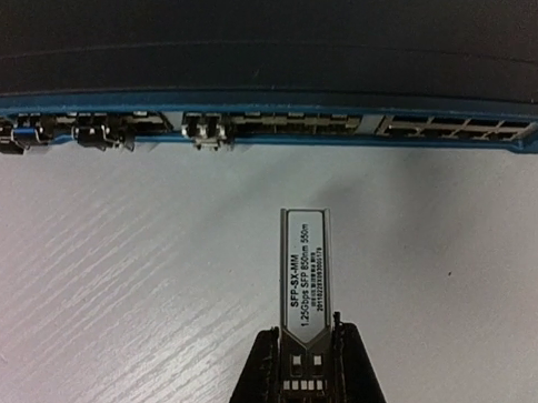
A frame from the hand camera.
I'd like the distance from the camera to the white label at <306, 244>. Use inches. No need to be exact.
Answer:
It's 4 inches away.
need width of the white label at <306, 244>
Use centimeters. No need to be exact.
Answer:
Close to 1 centimeter.
